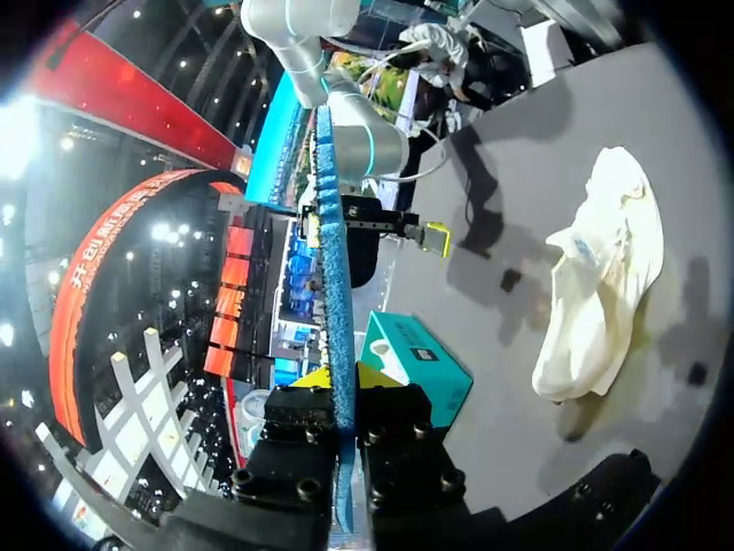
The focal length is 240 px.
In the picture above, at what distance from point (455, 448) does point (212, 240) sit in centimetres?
747.6

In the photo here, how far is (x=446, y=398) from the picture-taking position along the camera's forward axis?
40.0cm

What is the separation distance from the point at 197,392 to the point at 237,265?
13.622 ft

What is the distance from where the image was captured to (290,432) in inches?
2.59

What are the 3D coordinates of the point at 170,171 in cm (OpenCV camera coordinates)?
(-399.0, -218.0, 361.7)

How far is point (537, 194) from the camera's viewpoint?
1.024 ft

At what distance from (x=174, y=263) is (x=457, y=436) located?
6.449 meters

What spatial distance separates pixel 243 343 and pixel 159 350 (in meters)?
2.974

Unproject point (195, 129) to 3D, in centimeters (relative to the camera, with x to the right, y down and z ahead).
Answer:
(-339.7, -302.2, 349.3)

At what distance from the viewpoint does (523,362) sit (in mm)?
295

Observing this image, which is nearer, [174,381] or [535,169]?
[535,169]

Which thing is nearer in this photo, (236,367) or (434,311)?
(434,311)

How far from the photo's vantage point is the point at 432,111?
2.557 m

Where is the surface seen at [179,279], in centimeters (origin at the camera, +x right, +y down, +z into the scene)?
(-464.5, 11.7, 502.7)

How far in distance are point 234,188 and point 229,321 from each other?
12.796 feet

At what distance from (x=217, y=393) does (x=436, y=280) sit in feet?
26.780

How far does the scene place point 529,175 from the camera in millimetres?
329

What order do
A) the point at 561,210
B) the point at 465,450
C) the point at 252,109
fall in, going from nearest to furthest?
the point at 561,210 → the point at 465,450 → the point at 252,109

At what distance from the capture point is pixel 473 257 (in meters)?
0.491

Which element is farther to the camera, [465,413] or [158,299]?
[158,299]

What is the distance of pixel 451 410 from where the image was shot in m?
0.408

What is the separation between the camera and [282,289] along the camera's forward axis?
7.064 metres

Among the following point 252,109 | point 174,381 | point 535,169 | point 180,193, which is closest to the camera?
point 535,169
